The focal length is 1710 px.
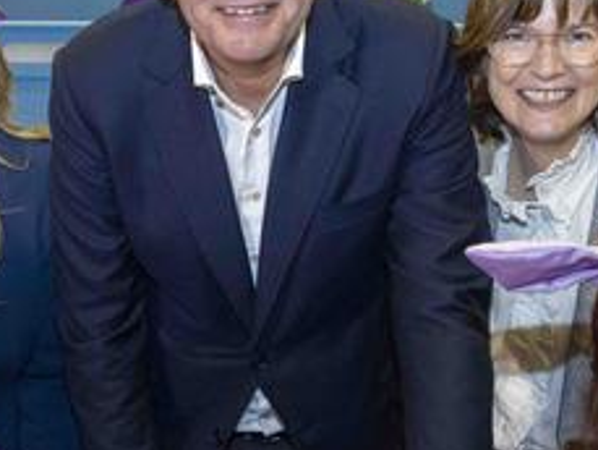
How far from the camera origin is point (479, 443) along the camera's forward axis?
2.00 m

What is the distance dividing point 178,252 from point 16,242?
0.86 ft

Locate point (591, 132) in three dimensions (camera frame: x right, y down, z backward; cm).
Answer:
(37, -12, -219)

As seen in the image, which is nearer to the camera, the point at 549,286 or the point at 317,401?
the point at 549,286

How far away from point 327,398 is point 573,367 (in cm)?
30

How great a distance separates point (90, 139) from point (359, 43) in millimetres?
336

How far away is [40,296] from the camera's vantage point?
2180mm

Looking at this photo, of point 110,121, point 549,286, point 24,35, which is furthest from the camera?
point 24,35

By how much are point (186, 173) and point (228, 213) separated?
67mm

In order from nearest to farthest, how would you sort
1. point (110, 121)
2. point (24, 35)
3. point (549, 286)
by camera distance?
1. point (549, 286)
2. point (110, 121)
3. point (24, 35)

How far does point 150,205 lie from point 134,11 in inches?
9.9

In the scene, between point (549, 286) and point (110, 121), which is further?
point (110, 121)

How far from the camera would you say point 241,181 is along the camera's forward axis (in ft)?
6.62

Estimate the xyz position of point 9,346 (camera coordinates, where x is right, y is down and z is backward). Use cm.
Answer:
(-37, 16, -218)

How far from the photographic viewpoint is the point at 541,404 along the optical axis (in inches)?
84.8

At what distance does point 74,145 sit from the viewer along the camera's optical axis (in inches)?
79.2

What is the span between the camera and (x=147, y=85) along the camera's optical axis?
200cm

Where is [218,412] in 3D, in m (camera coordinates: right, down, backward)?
(-0.10, 0.23, -2.07)

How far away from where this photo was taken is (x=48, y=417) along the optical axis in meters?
2.23

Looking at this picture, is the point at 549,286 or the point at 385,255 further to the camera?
the point at 385,255

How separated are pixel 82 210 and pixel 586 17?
2.16 feet

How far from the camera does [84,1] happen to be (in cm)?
647

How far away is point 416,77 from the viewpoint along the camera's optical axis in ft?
6.57
